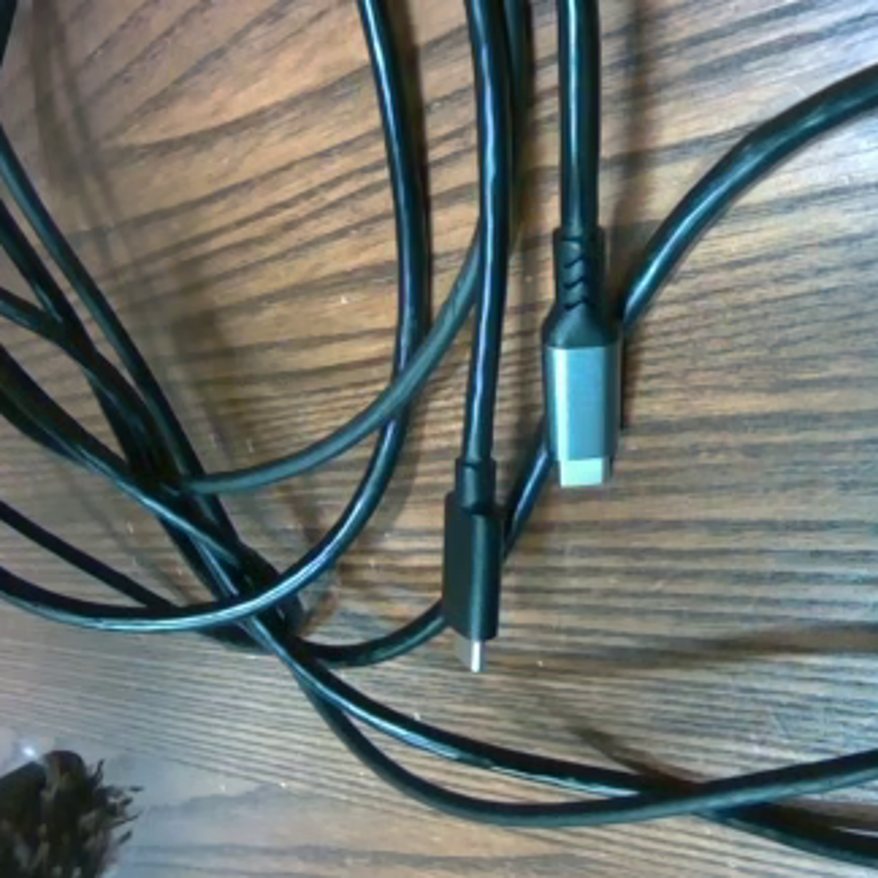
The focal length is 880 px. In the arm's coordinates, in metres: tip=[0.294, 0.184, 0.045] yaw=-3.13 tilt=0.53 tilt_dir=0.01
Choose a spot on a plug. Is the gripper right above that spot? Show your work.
Plug: pixel (578, 334)
Going straight down, the gripper lands at: (732, 579)
Offset right in the picture ≈ -0.021 m
Offset up in the picture ≈ 0.040 m
Picture right, in the arm's axes = (cos(yaw), sin(yaw)) = (cos(-3.13), sin(-3.13)) = (-1.000, -0.012)
Picture up, in the arm's axes = (-sin(yaw), cos(yaw)) = (0.012, -1.000)
Move = offset right × picture right + offset up × picture up = -0.021 × (-1.000, -0.012) + 0.040 × (0.012, -1.000) = (0.021, -0.040) m
Target = tip + move = (0.294, 0.184) + (0.021, -0.040) = (0.315, 0.144) m
Distance to move = √(0.021² + (-0.040)²) = 0.045 m
Lined up (within 0.02 m)? 0.045 ≥ 0.02, so no
